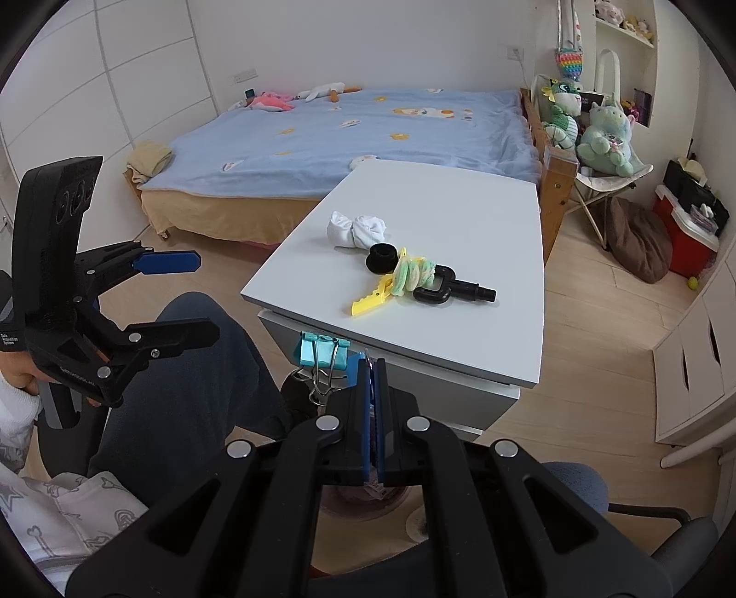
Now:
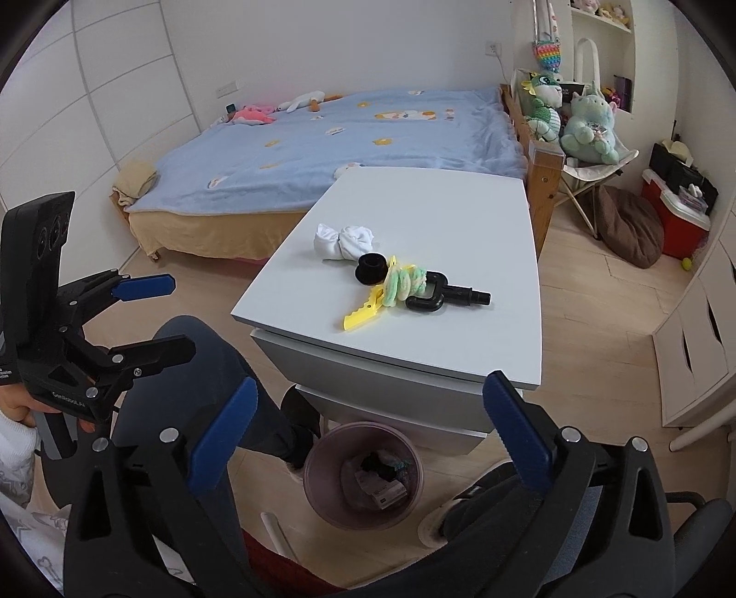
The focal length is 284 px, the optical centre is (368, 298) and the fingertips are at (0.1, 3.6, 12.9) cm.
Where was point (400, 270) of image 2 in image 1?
[410, 261]
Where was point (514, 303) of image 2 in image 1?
[518, 302]
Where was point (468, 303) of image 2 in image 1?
[473, 298]
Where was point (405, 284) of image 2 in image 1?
[413, 275]
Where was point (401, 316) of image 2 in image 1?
[408, 306]
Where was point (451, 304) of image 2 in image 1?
[457, 298]
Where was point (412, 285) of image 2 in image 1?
[421, 277]
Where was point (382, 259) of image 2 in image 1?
[393, 249]
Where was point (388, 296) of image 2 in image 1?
[396, 285]
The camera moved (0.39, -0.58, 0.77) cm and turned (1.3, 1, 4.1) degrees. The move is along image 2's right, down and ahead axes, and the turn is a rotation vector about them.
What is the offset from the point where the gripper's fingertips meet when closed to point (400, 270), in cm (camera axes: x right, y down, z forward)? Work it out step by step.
In image 1: (410, 261)
Lens distortion: small
With the camera's turn undone = (410, 261) rotated by (-1.3, -1, -4.1) degrees = (402, 265)
Shift in y = 265 - 270 = -5 px, too small to triangulate
Depth ≈ 28.2 cm
Right of the camera = (x - centre x) × depth / focal length = (400 - 368) × 28.2 / 284 = 3.2 cm
Down from the camera = (y - centre y) × depth / focal length = (270 - 298) × 28.2 / 284 = -2.8 cm
Offset = (right, down, depth) - fingertips = (3.2, -2.8, 28.2) - (0.1, 3.6, 12.9) = (3.1, -6.4, 15.3) cm
Between the fingers? no
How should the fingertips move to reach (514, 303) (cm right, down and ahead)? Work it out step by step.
In image 1: (518, 302)
Lens distortion: too large to triangulate
Depth ≈ 26.6 cm
Right of the camera ≈ 15.1 cm
Down from the camera ≈ 0.6 cm
Offset = (right, down, depth) - fingertips = (15.1, 0.6, 26.6) - (0.1, 3.6, 12.9) = (15.0, -3.0, 13.7) cm
Between the fingers? no
